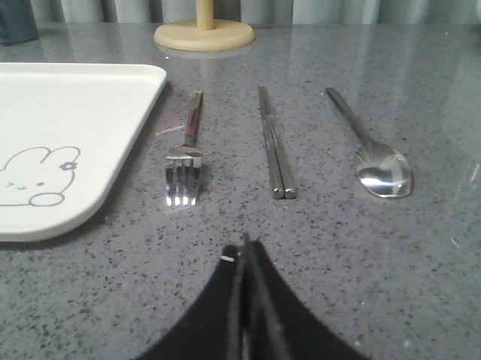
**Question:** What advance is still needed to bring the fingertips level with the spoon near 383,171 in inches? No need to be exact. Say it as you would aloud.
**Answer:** Five inches.

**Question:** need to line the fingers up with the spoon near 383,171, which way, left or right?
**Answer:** Right.

